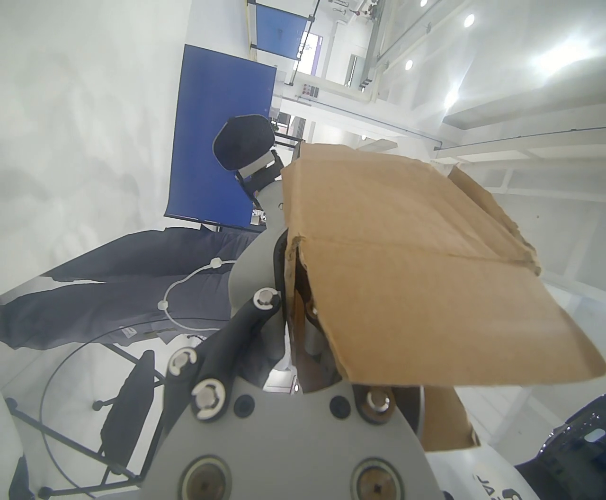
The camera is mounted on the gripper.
Input: What's the depth to the surface at (463, 118)?
Output: 182.1 inches
Input: At what distance from the camera does the surface at (335, 330) appear?
Output: 2.8 inches
Input: Distance, the surface at (270, 150) to the surface at (473, 20)?
Output: 227.7 inches
Input: Is the surface at (128, 100) less than 20 inches away from where the picture was taken?
Output: Yes
